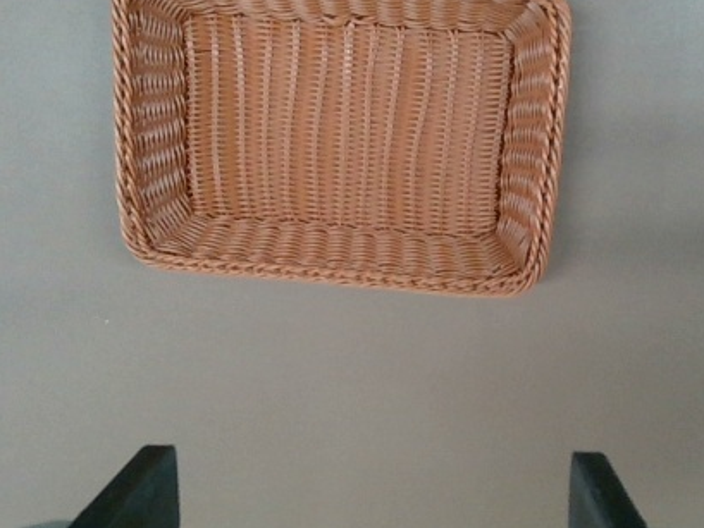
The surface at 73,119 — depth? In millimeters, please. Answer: In camera coordinates, the surface at 73,119 has a depth of 599 mm.
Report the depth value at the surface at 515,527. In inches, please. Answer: From where the picture was taken, the surface at 515,527 is about 25.9 in away.
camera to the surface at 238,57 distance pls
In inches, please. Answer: Relative to the camera, the surface at 238,57 sits at a depth of 22.1 in.
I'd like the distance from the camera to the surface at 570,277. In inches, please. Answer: Looking through the camera, the surface at 570,277 is about 23.0 in away.
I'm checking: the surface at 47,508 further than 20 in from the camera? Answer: yes
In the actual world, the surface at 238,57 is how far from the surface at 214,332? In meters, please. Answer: distance from the surface at 238,57 to the surface at 214,332 is roughly 0.250 m
